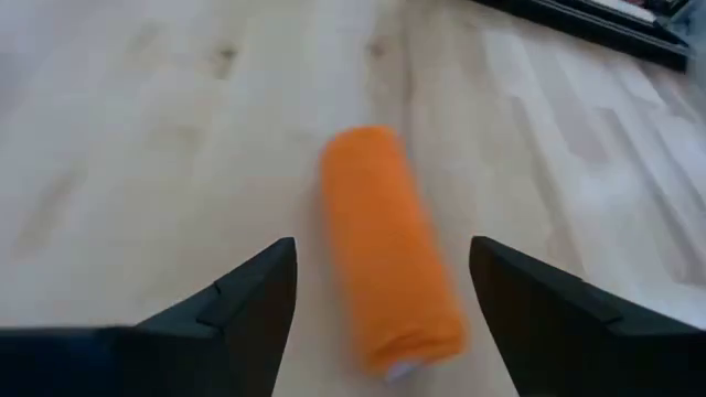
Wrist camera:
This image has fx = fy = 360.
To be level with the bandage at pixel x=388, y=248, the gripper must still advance 3.0 cm.
